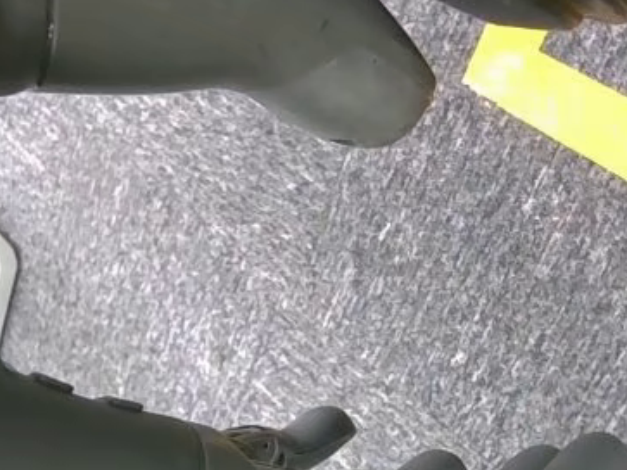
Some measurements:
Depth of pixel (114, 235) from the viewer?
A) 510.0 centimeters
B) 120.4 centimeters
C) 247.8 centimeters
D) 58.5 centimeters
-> B
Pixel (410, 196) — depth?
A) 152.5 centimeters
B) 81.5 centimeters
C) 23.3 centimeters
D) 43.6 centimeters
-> B
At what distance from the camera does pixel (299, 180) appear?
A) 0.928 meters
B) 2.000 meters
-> A
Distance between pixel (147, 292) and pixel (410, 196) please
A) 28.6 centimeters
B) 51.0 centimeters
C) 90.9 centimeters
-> B
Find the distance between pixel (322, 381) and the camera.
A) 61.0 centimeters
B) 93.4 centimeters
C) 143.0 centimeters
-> B
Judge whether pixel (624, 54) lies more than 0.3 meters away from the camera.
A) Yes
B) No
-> A
